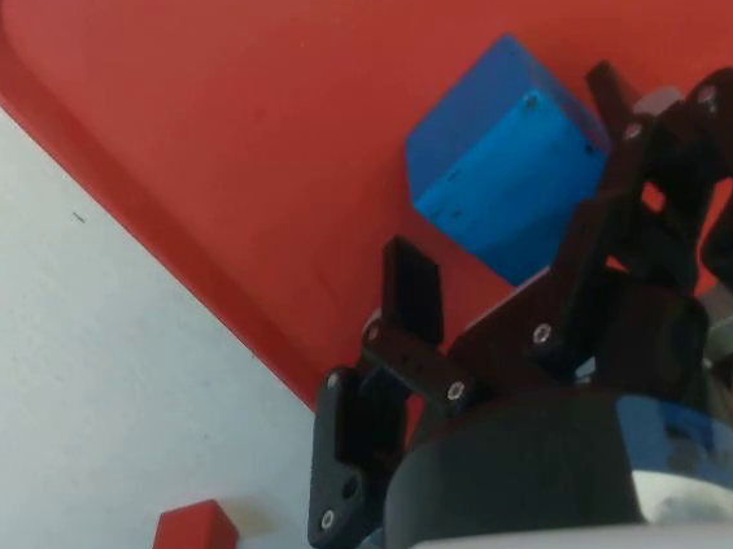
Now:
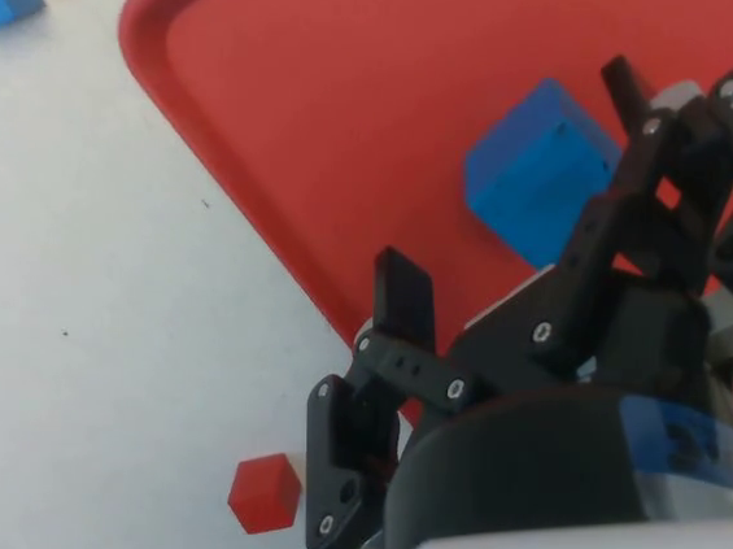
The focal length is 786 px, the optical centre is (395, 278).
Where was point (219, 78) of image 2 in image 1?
[75, 57]
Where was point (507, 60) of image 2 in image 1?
[450, 14]
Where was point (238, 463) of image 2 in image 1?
[159, 516]
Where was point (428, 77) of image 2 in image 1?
[351, 41]
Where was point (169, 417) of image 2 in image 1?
[67, 472]
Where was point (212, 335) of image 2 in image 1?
[108, 375]
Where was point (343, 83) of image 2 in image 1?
[240, 55]
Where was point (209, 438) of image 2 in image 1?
[120, 491]
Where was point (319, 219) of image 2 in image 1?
[227, 229]
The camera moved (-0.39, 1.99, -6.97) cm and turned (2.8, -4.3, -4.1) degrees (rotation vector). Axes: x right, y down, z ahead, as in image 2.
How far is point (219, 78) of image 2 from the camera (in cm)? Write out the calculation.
Match in image 1: (75, 57)
Lens distortion: small
With the camera's turn undone = (75, 57) rotated by (-2.8, 4.3, 4.1) degrees = (160, 84)
Disparity in x = 160 - 219 = -59 px
Pixels from centre = 160 - 395 = -235 px
Depth = (focal length * move right - pixels from centre * move ahead) / disparity = (786 * (-0.39) - (-235) * (-6.97)) / (-59) = (-306.54 - 1637.95) / (-59) = -1944.49 / (-59) = 33.0 cm
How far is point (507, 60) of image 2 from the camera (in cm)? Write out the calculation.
Match in image 1: (450, 14)
Lens distortion: small
With the camera's turn undone = (450, 14) rotated by (-2.8, 4.3, 4.1) degrees = (526, 61)
Disparity in x = 526 - 507 = 19 px
Pixels from centre = 526 - 395 = 131 px
Depth = (focal length * move right - pixels from centre * move ahead) / disparity = (786 * (-0.39) - 131 * (-6.97)) / 19 = (-306.54 - (-913.07)) / 19 = 606.53 / 19 = 31.9 cm
